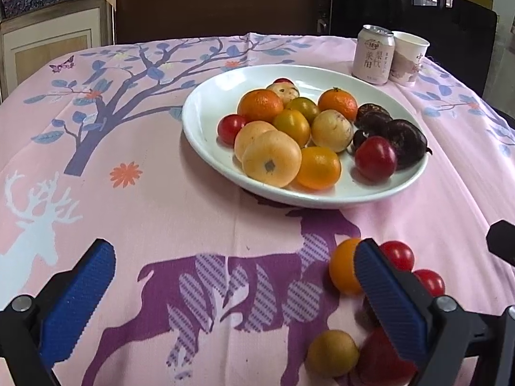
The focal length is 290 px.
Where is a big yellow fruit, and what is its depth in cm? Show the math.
Location: (273, 155)
Edges: (248, 146), (298, 171)
Size in the image = √((298 - 248)² + (171 - 146)²) = 56 px
True size ≈ 4.0 cm
Depth = focal length · true size / size in the image = 290 · 4.0 / 56 = 20.7 cm
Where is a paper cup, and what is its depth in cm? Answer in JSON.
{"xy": [411, 48], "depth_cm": 39.0}
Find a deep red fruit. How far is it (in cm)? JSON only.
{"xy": [374, 158], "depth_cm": 23.1}
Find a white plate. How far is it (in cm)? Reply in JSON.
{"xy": [215, 100], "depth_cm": 33.1}
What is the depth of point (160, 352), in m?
0.144
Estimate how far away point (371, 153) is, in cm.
23.2
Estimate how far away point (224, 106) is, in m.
0.334
